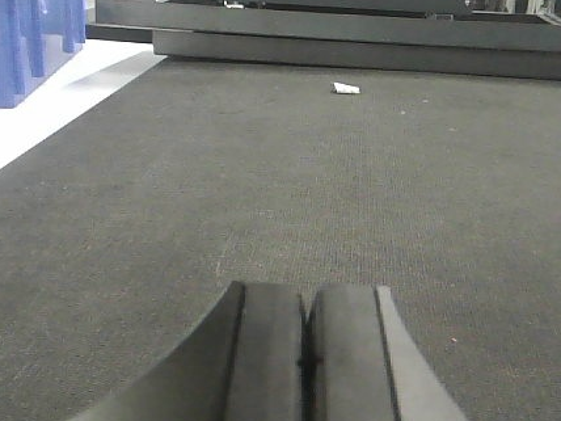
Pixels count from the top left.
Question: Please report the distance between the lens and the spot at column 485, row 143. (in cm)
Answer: 66.4 cm.

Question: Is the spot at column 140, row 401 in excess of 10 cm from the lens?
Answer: No.

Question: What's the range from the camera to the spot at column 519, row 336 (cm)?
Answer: 35.6 cm.

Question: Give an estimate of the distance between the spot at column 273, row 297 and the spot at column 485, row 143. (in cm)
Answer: 60.3 cm.

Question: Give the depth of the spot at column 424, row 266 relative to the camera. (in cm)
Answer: 42.5 cm.

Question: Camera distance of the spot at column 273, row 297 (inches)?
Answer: 4.2 in.

